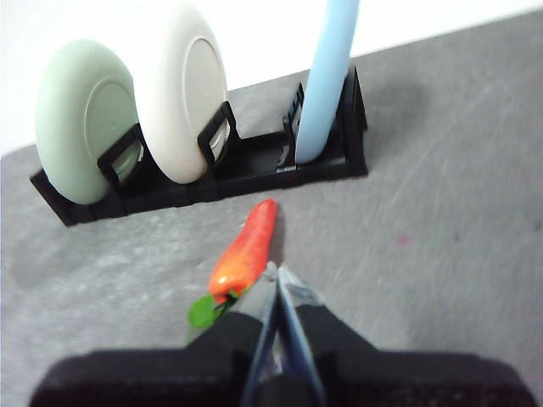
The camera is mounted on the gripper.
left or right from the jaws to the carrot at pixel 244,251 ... left
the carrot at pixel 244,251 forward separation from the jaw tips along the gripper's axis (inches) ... 6
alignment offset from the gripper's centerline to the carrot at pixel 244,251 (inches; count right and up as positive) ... [-1, -3]
